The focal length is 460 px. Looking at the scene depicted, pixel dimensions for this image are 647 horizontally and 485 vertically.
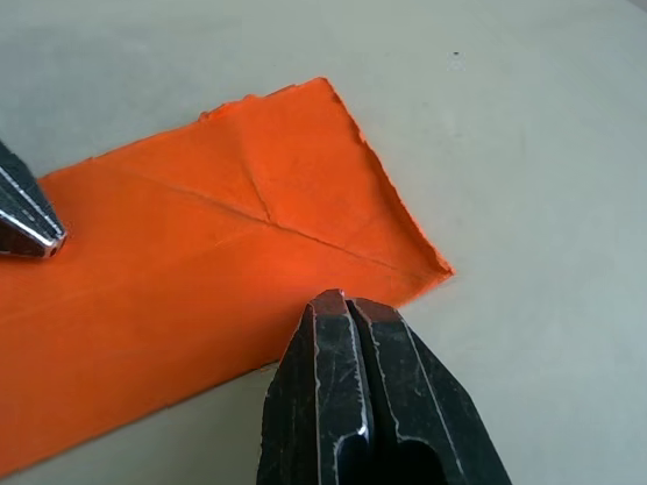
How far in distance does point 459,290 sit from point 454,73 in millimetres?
84

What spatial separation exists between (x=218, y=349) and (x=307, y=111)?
0.076 metres

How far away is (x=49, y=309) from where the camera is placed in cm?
10.1

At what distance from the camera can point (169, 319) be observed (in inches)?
3.98

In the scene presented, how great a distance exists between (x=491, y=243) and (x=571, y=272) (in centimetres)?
2.1

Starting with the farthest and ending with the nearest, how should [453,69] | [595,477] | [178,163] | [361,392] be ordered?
[453,69] → [178,163] → [595,477] → [361,392]

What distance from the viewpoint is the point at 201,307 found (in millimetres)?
103

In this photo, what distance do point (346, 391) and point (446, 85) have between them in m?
0.121

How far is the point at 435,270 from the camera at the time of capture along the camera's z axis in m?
0.113

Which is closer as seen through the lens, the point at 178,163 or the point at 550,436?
the point at 550,436

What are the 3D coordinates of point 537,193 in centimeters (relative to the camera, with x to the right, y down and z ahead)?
(6.0, -1.4, 13.0)

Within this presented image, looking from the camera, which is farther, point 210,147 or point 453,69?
point 453,69

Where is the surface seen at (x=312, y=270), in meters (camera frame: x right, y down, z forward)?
(-0.003, 0.007, 0.111)

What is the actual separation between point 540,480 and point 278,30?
15.4 centimetres

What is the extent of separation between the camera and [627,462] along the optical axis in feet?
0.300

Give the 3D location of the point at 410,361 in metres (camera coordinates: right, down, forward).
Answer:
(0.013, 0.018, 0.069)

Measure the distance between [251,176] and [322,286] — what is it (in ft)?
0.121

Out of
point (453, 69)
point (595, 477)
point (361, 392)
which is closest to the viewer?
point (361, 392)

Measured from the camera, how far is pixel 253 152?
0.413ft

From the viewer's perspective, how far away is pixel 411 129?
13.8 centimetres

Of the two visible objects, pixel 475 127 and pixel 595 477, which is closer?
pixel 595 477

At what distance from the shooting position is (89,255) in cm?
10.8

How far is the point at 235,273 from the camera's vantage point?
10.8 cm
